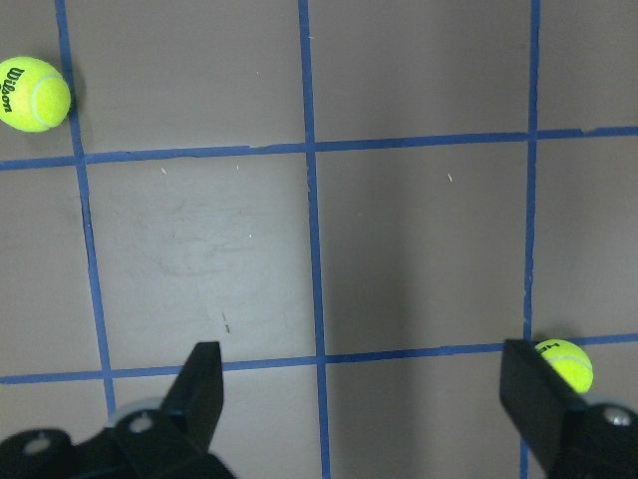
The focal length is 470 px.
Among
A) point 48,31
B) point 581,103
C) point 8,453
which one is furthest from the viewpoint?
point 581,103

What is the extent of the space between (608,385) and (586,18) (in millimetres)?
416

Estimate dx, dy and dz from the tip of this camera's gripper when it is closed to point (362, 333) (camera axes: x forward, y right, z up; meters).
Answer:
(0.367, 0.028, -0.069)

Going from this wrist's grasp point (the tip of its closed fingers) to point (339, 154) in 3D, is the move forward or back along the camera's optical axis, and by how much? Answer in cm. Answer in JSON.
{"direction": "forward", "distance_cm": 33.4}

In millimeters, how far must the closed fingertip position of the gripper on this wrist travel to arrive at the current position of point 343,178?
353

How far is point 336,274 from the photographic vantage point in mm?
514

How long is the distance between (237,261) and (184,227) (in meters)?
0.067

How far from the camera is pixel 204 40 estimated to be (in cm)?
46.8

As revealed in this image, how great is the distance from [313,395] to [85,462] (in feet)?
1.511

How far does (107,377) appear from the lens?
52.0 cm

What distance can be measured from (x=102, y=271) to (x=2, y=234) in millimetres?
108

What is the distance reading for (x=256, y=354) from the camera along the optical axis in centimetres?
52.4

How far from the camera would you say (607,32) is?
488 mm

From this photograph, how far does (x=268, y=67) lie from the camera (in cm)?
47.5

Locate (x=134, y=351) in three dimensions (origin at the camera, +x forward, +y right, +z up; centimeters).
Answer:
(51.6, -21.4, -12.6)

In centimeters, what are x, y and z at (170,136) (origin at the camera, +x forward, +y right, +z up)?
(48.1, -16.1, 10.5)

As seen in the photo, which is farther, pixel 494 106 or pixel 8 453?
pixel 494 106

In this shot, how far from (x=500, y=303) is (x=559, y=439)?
0.476m

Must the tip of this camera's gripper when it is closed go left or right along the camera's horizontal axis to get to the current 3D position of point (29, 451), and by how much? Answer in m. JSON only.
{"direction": "left", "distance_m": 0.069}

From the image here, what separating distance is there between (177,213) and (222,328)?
0.446 ft

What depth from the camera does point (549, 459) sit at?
7.7cm

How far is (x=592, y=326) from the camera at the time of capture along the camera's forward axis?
21.24 inches

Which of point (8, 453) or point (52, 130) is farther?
point (52, 130)

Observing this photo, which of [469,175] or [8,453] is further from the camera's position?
[469,175]

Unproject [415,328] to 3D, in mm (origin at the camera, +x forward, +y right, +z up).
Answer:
(529, 100, -103)

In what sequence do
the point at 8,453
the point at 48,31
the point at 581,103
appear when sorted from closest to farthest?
the point at 8,453 < the point at 48,31 < the point at 581,103

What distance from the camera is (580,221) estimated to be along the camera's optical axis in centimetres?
51.9
